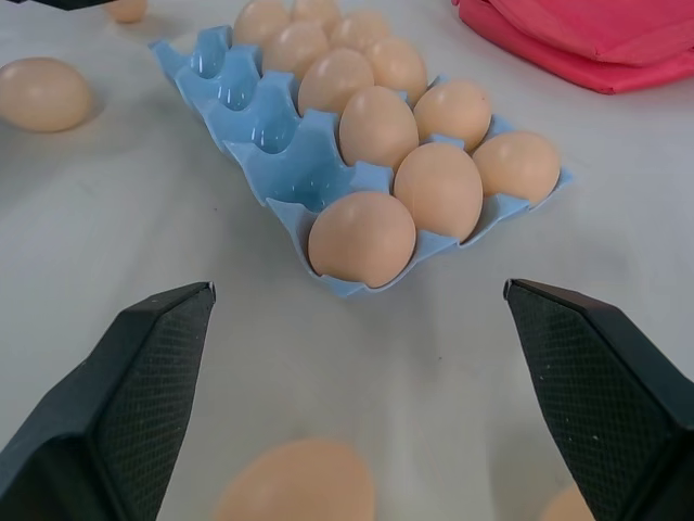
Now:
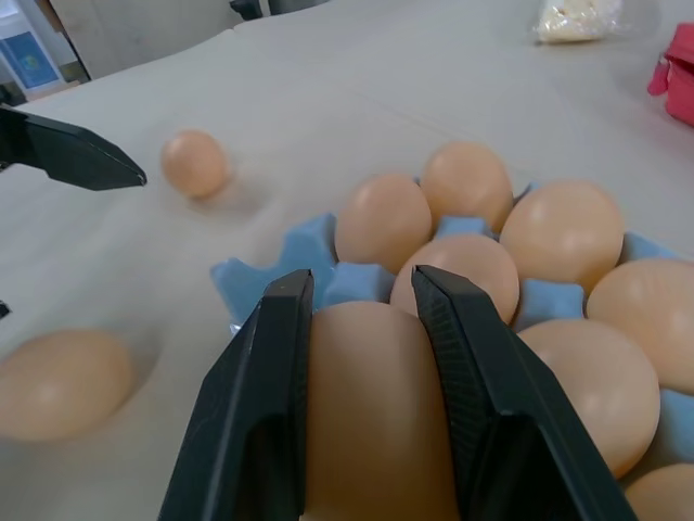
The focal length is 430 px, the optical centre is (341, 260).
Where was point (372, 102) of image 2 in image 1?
out of view
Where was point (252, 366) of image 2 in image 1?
on the gripper
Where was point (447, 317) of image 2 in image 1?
on the gripper
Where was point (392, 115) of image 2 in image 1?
out of view
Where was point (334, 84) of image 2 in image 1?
out of view
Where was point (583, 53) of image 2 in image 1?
out of view
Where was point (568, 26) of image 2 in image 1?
out of view
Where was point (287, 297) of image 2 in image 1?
on the gripper
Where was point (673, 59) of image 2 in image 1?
out of view
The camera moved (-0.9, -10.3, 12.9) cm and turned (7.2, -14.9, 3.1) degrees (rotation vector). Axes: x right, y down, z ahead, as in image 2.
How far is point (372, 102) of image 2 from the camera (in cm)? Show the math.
Same point in image 1: out of view, so can't triangulate
Depth by eye ≈ 35.5 cm
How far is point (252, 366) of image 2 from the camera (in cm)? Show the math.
Same point in image 1: it moves with the camera, so can't triangulate
Depth by eye ≈ 6.2 cm
